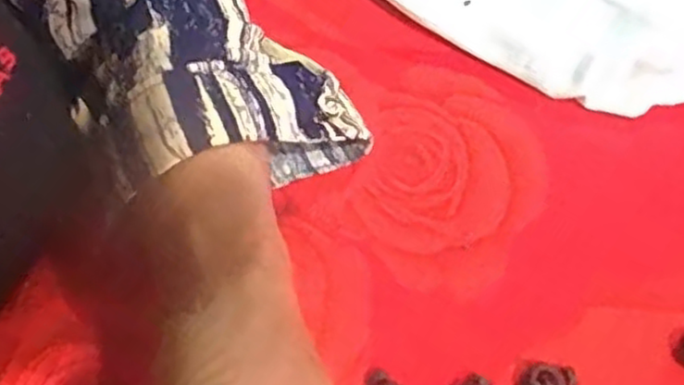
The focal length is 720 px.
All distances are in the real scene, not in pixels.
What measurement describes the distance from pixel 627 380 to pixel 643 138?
10.9 centimetres

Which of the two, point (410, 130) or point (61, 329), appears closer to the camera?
point (61, 329)

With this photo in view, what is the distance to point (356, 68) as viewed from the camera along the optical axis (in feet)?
1.123

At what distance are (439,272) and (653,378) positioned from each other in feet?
0.279

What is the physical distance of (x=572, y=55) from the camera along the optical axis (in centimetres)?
32.5

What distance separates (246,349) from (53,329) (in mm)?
110

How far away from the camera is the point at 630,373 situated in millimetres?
270

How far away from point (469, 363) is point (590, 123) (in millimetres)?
124

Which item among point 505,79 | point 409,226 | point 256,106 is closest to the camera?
point 256,106

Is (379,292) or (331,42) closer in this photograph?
(379,292)

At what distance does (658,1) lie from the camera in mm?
322

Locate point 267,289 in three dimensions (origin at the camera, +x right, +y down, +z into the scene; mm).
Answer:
(-23, 30, 224)

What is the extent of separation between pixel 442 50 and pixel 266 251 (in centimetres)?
15.9

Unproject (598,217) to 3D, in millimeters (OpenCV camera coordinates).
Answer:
(105, 10, 301)

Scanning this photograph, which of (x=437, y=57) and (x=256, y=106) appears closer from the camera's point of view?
(x=256, y=106)

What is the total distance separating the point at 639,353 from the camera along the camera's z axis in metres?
0.273

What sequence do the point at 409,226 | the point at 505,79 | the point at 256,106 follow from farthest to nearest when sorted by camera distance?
1. the point at 505,79
2. the point at 409,226
3. the point at 256,106

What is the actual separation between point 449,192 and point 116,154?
5.44 inches

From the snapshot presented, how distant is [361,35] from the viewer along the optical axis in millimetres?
352

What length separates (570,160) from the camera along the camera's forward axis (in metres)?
0.315

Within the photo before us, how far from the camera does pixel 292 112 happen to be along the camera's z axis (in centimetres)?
28.3

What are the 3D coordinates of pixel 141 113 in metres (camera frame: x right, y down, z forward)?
(-0.075, -0.030, 0.266)

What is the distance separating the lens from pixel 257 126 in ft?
0.883
